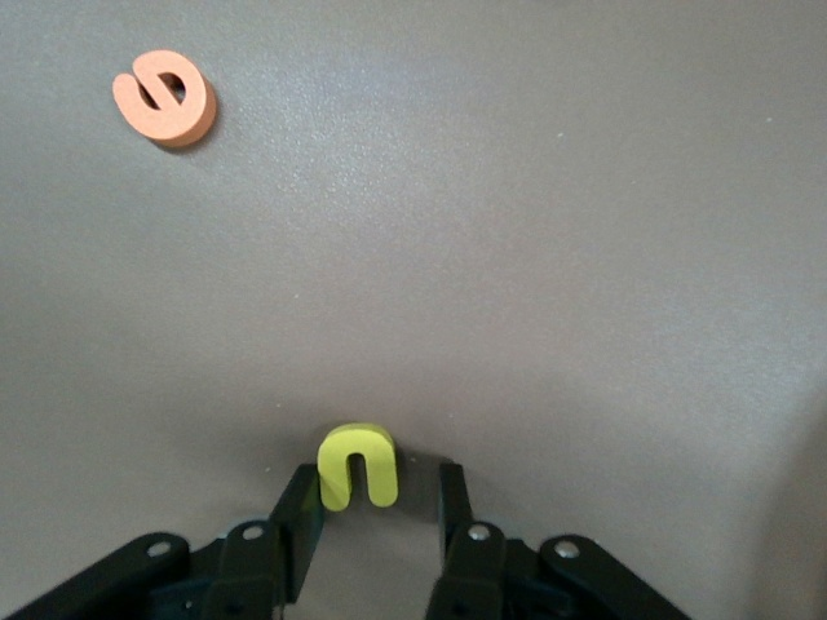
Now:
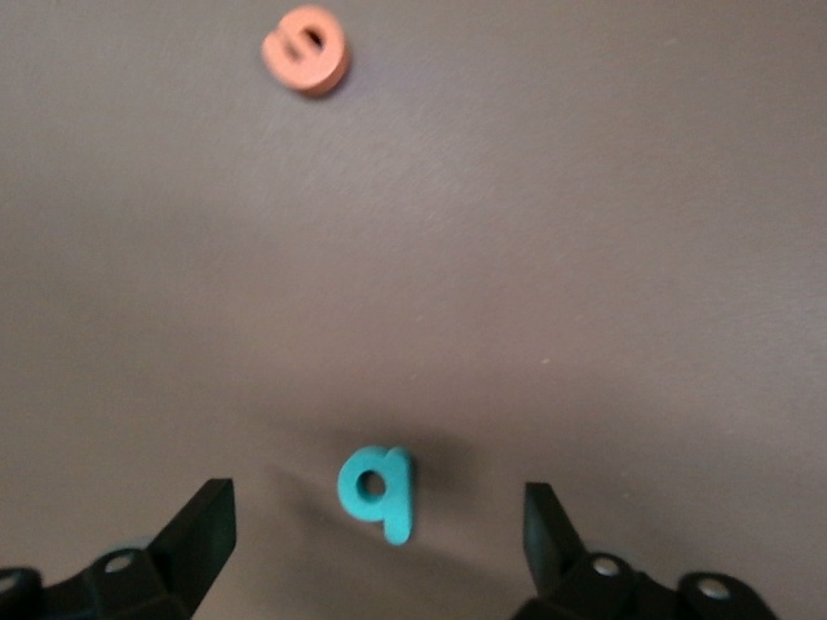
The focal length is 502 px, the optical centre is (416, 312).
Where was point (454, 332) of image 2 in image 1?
[318, 420]
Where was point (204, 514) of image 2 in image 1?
on the gripper
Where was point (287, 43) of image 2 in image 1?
[143, 88]
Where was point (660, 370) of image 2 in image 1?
[533, 471]
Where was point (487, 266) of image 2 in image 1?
[358, 351]
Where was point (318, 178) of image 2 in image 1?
[176, 240]
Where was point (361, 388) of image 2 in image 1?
[211, 476]
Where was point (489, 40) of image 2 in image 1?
[374, 108]
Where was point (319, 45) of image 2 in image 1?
[180, 92]
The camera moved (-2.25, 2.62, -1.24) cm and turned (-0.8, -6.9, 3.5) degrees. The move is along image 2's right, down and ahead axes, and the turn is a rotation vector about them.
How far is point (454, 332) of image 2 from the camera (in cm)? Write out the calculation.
Same point in image 1: (318, 420)
Lens distortion: small
Without the rotation = (318, 420) rotated by (0.8, 6.9, -3.5) degrees = (386, 415)
Disparity in y = 415 − 332 = 83 px
Pixels from centre = 415 − 312 = 103 px
Depth = (focal length × move down − pixels from centre × move ahead) ÷ disparity = (502 × 2.62 − 103 × (-1.24)) ÷ 83 = (1315.24 − (-127.72)) ÷ 83 = 1442.96 ÷ 83 = 17.4 cm
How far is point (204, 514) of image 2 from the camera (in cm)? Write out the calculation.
Same point in image 1: it moves with the camera, so can't triangulate
Depth ≈ 12.9 cm
